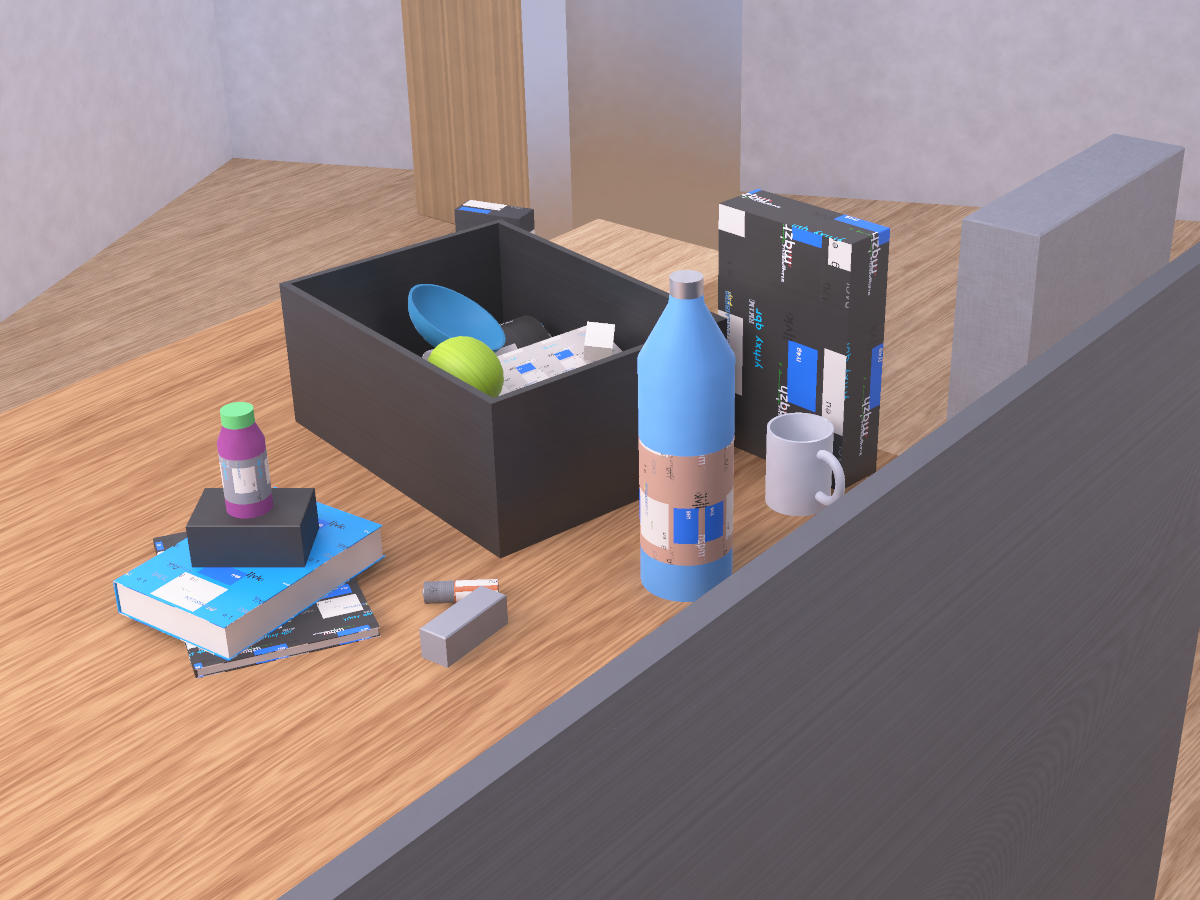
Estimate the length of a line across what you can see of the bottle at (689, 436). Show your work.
Real size ≈ 8.5 cm
Opposite edges: (639, 436), (733, 436)
Size in the image = 733 - 639 = 94 px
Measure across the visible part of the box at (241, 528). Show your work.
Real size ≈ 12.2 cm
Opposite edges: (186, 528), (318, 528)
Size in the image = 318 - 186 = 132 px
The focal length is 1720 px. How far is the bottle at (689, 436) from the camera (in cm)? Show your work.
Distance = focal length × real size / size in the image = 1720 × 8.5 / 94 = 155.5 cm
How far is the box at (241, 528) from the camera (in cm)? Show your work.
Distance = focal length × real size / size in the image = 1720 × 12.2 / 132 = 159.0 cm
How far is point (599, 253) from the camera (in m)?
3.46
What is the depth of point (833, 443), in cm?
178.2
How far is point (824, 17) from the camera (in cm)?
503.2
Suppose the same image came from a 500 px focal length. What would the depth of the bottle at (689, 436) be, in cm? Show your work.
Distance = focal length × real size / size in the image = 500 × 8.5 / 94 = 45.2 cm
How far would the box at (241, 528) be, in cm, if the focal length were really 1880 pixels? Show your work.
Distance = focal length × real size / size in the image = 1880 × 12.2 / 132 = 173.8 cm
